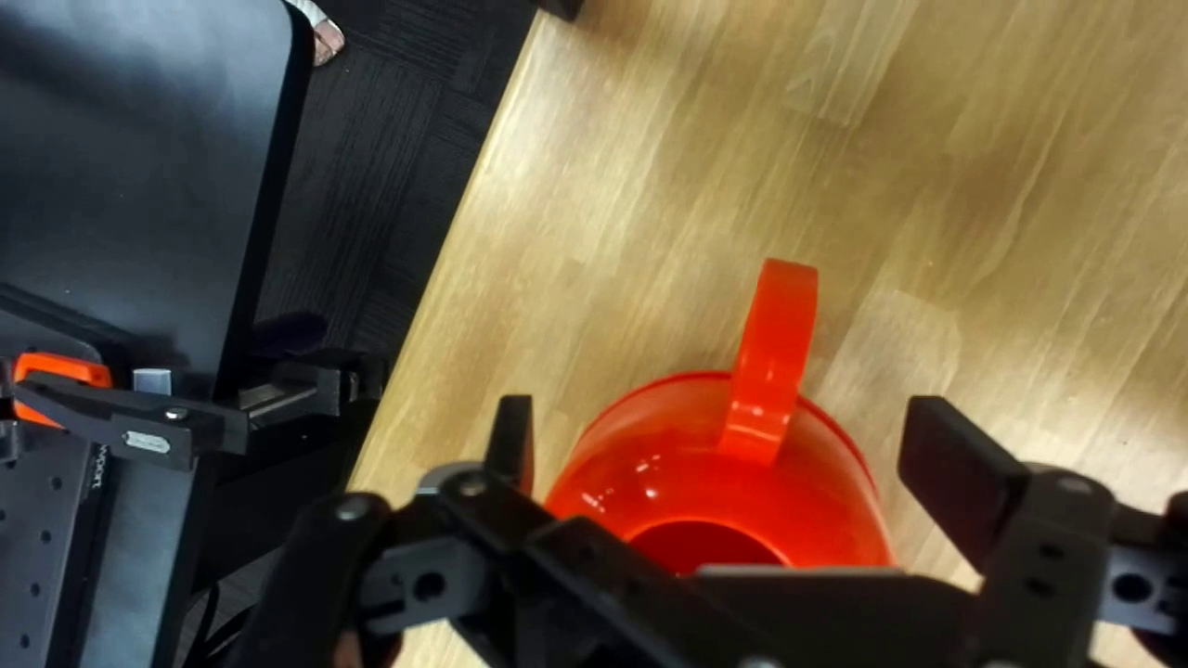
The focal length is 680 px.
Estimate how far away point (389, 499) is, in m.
0.272
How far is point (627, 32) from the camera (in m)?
0.236
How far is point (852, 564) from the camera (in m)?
0.157
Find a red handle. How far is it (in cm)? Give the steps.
Location: (777, 335)
Opposite edges: (738, 354), (803, 369)
Apparent span = sqrt((803 - 738)**2 + (369 - 354)**2) = 67 px
Actual span ~ 1.4 cm
Depth = focal length * actual span / apparent span = 680 * 1.4 / 67 = 14.2 cm
